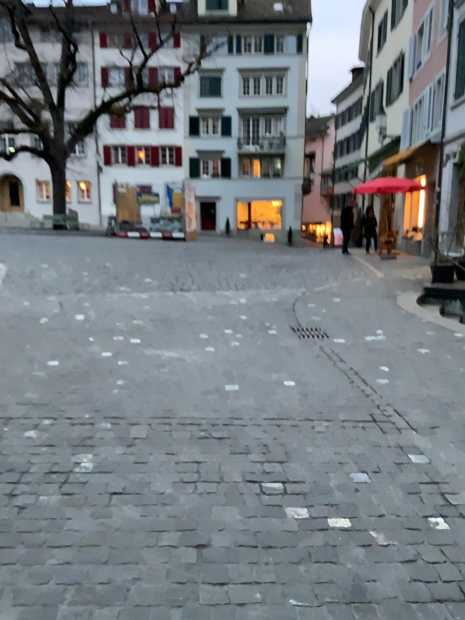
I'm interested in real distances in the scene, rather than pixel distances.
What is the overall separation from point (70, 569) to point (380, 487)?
1492 mm

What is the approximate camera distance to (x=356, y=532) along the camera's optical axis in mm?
2152

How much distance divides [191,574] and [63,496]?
792mm

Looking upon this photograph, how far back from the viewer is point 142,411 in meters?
3.47

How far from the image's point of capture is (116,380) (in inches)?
161

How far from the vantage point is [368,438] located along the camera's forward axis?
313 cm

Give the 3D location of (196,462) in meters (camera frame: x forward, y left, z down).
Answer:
(2.74, 0.19, 0.85)

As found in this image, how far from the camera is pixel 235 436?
311cm

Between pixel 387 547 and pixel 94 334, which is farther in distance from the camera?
pixel 94 334

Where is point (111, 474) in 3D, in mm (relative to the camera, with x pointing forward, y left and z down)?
(2570, 602, 859)

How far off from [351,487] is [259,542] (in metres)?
0.68

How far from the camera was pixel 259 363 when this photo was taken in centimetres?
455

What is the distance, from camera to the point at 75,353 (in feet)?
14.8

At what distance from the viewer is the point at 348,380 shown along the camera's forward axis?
167 inches

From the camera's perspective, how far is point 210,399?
376cm

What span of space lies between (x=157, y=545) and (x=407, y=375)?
2.92 m

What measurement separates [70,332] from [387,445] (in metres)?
3.16

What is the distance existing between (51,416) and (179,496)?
1.33 m

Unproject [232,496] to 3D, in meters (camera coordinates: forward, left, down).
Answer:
(2.40, 0.00, 0.91)
